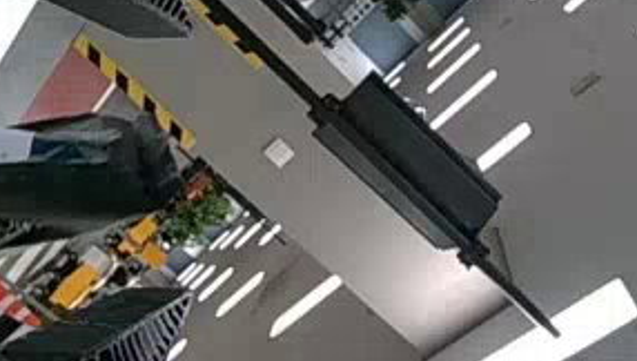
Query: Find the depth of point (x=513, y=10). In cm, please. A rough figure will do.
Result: It's 773 cm away.
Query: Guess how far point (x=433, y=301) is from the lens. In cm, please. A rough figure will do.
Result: It's roughly 266 cm from the lens.
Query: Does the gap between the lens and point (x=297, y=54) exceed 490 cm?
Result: nope
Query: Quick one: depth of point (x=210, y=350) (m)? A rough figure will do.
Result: I'd estimate 7.08 m.
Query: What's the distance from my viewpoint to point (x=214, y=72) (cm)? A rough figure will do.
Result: It's roughly 239 cm from the lens.
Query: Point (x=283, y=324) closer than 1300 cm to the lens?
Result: yep
